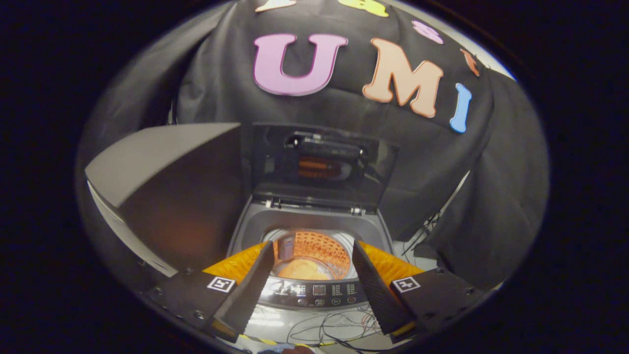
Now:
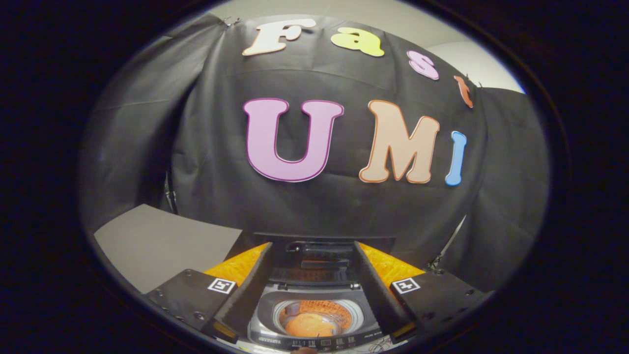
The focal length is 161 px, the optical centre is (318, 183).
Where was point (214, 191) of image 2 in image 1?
[217, 113]
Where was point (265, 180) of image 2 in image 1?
[268, 95]
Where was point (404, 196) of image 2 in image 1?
[408, 125]
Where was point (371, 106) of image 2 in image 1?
[373, 41]
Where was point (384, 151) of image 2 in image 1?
[387, 75]
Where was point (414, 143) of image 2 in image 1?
[417, 78]
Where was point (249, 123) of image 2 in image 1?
[258, 52]
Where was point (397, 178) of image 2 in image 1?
[401, 103]
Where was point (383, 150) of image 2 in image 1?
[386, 75]
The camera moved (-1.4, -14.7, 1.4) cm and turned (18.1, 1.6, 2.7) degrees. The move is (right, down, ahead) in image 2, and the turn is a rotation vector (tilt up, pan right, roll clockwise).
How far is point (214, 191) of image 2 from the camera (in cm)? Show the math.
Same point in image 1: (217, 113)
Lens distortion: too large to triangulate
Depth ≈ 46.0 cm
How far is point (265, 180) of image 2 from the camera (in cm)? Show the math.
Same point in image 1: (268, 95)
Lens distortion: too large to triangulate
Depth ≈ 47.2 cm
